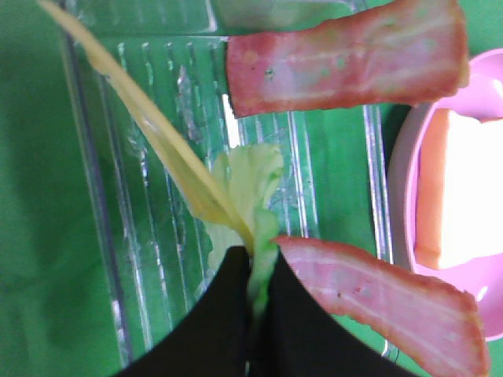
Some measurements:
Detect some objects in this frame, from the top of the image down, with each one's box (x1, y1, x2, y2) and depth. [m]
- bacon slice: [226, 0, 469, 116], 0.166 m
- clear plastic tray: [61, 0, 392, 365], 0.191 m
- pink bowl: [388, 49, 503, 341], 0.297 m
- bread slice: [414, 109, 503, 269], 0.261 m
- bacon slice: [275, 236, 490, 377], 0.179 m

